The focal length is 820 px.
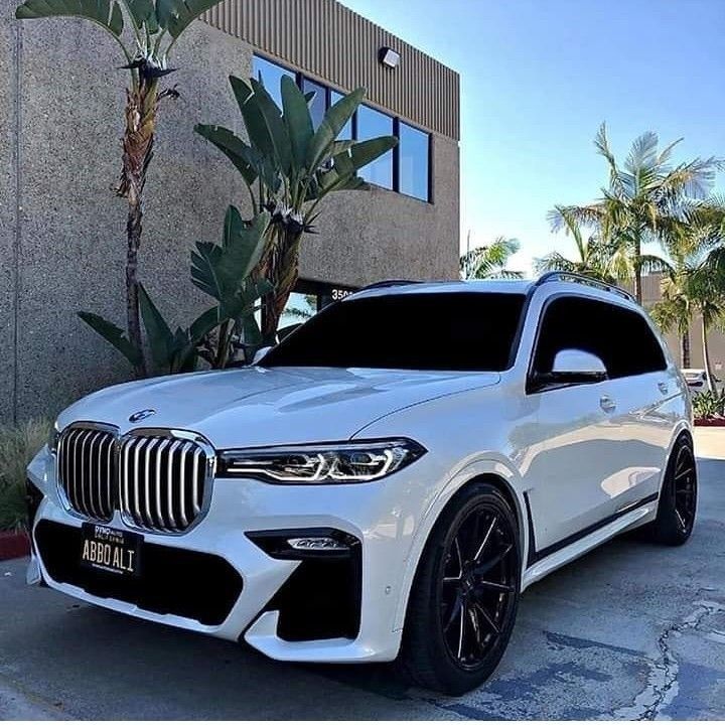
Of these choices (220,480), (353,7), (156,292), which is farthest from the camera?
(353,7)

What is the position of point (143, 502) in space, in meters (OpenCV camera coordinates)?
(-0.83, 0.53, 3.08)

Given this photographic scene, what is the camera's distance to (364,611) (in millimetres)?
2834

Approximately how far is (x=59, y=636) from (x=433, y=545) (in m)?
1.98

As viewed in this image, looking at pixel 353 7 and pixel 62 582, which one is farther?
pixel 353 7

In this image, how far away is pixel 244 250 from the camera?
25.2ft

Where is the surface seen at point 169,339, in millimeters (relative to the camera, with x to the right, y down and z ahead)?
(-1921, -226, 8141)

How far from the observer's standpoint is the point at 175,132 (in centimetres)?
1027

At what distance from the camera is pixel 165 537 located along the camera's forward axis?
9.79 feet

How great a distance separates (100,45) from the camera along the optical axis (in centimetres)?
930

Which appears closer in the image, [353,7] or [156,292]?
[156,292]

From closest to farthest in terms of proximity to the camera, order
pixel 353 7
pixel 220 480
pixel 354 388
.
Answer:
pixel 220 480 < pixel 354 388 < pixel 353 7

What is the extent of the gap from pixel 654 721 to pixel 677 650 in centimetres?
86

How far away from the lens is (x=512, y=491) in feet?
11.7

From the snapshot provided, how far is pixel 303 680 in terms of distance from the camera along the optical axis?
340 cm

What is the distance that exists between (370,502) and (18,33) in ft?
25.3

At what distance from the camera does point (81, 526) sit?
129 inches

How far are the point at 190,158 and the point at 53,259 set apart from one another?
8.28ft

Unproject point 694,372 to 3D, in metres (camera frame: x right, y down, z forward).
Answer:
(9.51, 0.27, 23.41)

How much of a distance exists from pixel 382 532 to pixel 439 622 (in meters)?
0.49

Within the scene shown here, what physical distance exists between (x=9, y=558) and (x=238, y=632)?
313 centimetres

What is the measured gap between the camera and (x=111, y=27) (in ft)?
25.3

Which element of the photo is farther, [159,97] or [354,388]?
[159,97]
